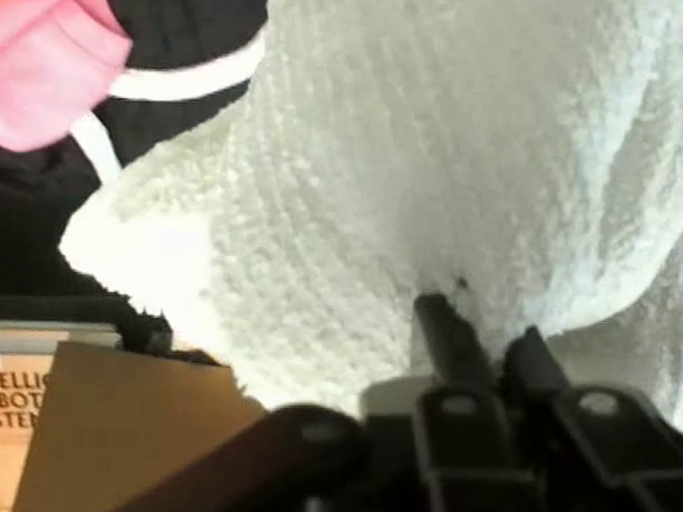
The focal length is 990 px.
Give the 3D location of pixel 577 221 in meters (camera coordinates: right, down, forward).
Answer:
(0.038, -0.006, 0.163)

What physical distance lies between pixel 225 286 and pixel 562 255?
2.27 inches

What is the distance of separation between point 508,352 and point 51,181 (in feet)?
1.239

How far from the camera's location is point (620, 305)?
17.2 centimetres

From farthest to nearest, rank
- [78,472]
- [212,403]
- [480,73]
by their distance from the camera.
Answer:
[212,403], [78,472], [480,73]

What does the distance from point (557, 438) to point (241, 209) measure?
0.070 m

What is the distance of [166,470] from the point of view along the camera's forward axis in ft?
2.786

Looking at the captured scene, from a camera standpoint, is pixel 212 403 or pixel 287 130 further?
pixel 212 403

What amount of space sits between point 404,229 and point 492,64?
0.033m

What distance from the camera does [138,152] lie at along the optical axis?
47.6cm

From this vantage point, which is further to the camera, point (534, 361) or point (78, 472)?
point (78, 472)

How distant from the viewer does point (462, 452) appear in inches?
4.58

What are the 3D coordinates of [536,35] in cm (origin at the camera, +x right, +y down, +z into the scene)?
(3.4, -3.8, 17.1)

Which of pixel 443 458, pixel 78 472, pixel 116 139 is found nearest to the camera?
pixel 443 458

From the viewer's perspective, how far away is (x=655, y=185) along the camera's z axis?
17.6cm

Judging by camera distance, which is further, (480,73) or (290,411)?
(480,73)

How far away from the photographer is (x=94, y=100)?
432 millimetres

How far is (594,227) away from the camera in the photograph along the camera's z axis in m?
0.165

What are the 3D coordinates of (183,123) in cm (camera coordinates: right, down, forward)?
(-7.6, -6.4, 46.9)

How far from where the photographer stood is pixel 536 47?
0.170 meters

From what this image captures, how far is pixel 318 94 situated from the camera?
173 millimetres

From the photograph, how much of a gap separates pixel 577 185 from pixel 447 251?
2.4 centimetres

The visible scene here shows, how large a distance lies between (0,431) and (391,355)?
3.097ft
